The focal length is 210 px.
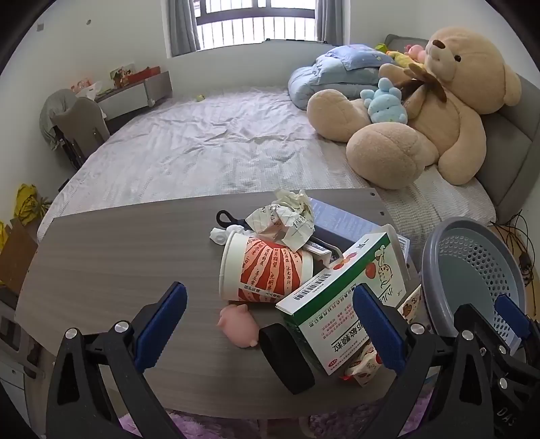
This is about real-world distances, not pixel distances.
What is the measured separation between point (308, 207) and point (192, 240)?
6.37 inches

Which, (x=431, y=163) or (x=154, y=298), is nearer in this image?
(x=154, y=298)

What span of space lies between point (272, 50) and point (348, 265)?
5.631 feet

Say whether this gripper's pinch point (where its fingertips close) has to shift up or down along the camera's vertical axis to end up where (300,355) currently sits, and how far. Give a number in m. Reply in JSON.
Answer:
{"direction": "down", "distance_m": 0.073}

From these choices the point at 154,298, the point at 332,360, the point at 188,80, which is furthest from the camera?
the point at 188,80

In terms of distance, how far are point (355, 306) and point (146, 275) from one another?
0.251 m

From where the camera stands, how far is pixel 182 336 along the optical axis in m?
0.186

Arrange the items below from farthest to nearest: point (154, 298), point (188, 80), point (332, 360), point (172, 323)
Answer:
1. point (188, 80)
2. point (154, 298)
3. point (332, 360)
4. point (172, 323)

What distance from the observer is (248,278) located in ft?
0.566

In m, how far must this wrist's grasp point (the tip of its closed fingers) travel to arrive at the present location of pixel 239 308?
0.073

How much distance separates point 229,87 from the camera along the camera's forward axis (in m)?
1.372

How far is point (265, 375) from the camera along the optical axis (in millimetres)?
162

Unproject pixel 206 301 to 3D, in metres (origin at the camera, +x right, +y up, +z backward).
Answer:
(-0.072, -0.085, -0.215)

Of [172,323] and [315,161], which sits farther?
[315,161]

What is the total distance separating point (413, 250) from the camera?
46.5cm

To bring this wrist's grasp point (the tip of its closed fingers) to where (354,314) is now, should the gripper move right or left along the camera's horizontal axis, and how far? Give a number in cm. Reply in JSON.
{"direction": "right", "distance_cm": 7.2}

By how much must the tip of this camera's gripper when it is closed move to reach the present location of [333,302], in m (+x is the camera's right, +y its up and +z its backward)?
(0.049, -0.024, -0.018)

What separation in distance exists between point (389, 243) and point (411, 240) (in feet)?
1.192

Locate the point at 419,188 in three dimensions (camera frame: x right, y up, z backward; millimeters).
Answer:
(453, 115, -505)

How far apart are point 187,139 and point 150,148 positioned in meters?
0.170

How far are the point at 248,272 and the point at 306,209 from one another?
0.326 ft

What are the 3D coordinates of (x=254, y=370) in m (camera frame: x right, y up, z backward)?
(-0.015, -0.140, -0.165)

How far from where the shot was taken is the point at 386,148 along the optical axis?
372 mm

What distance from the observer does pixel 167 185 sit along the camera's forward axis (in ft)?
1.720

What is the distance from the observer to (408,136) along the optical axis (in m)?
0.341

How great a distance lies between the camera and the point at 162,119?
960 mm

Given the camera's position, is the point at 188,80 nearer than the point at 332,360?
No
